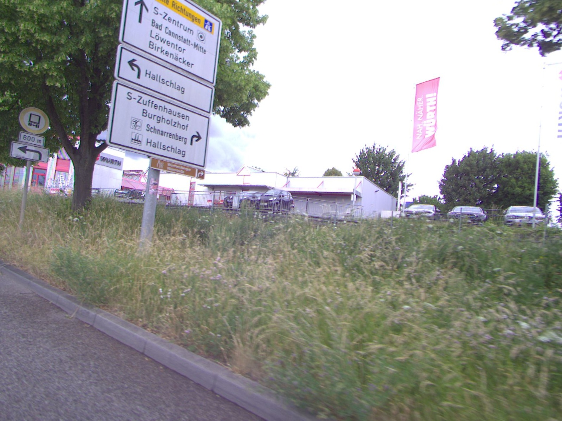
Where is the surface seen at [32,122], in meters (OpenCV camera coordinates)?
(-5.85, -2.00, 8.05)

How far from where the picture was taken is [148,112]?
6323 millimetres

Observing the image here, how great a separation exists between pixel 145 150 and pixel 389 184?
181 feet

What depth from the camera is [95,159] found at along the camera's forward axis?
34.0 ft

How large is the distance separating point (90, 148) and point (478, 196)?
5027 centimetres

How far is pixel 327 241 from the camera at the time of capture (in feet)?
25.1

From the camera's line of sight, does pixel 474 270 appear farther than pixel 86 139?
No

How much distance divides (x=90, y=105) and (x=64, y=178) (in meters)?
32.3

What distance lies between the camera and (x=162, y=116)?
6502 millimetres

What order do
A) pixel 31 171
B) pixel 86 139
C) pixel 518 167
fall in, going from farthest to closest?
pixel 518 167, pixel 31 171, pixel 86 139

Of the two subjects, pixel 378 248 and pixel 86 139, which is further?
pixel 86 139

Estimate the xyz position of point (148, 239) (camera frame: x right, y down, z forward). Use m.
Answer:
(-1.83, 0.38, 4.70)

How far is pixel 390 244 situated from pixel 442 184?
52.0m

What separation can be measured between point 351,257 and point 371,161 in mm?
52854

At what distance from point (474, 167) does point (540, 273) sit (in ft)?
165

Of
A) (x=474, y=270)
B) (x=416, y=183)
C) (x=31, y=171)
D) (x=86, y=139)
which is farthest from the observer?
(x=416, y=183)

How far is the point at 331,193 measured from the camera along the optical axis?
42.5 meters

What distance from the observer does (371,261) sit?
623cm

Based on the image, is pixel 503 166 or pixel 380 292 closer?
pixel 380 292

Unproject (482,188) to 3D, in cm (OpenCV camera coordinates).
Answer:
(2816, -296, 4927)

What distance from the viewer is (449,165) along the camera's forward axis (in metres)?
52.5

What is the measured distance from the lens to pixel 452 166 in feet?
173

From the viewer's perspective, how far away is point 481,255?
6013mm
